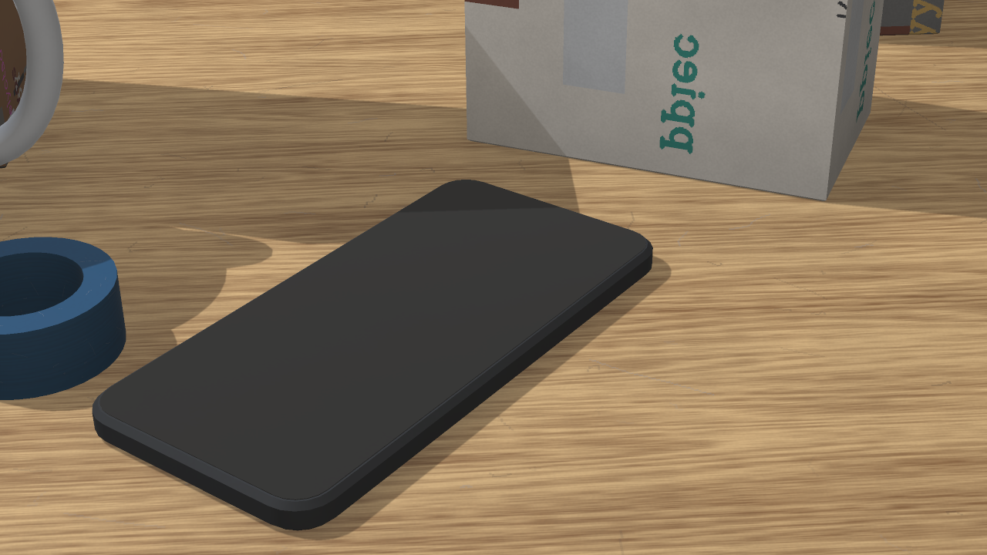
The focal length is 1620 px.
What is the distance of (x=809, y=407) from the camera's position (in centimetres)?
39.2

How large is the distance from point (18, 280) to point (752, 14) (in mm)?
217

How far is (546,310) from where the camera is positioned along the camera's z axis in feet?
1.37

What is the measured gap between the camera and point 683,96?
0.49 meters

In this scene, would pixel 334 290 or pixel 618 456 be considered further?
pixel 334 290

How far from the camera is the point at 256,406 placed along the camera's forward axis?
0.38 m

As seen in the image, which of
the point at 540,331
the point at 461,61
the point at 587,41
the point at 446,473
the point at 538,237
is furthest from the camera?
the point at 461,61

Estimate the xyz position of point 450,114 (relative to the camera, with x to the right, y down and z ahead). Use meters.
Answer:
(-0.014, -0.055, 0.541)

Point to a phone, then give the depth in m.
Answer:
(370, 351), 0.401 m

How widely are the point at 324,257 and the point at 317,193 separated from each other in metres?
0.05

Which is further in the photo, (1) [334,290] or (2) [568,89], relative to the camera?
(2) [568,89]

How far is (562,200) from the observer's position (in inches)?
19.17

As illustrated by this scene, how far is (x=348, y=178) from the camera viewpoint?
1.643 feet

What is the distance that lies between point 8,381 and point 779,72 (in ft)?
0.76

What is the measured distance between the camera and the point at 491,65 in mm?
506

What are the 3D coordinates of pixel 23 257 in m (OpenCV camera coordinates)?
(-0.123, -0.005, 0.424)

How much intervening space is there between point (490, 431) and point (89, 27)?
0.30 metres

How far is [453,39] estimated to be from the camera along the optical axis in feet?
1.96
